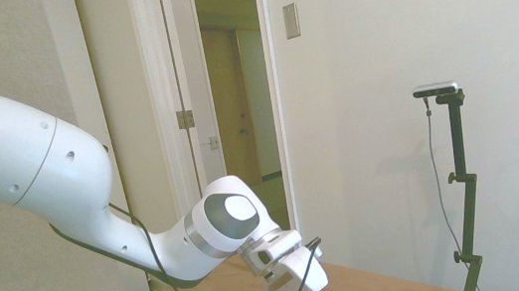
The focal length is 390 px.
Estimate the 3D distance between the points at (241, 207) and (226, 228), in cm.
5.2
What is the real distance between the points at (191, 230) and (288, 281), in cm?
17.8
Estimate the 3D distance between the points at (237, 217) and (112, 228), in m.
0.171
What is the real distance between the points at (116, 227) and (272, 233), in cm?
24.0
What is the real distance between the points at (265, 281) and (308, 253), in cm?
15.4
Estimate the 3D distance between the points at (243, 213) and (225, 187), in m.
0.081
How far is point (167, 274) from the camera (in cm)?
61.5
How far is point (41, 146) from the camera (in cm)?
40.7
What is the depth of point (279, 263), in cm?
61.9
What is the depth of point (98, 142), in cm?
46.9
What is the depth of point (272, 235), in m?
0.670
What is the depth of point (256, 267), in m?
0.667
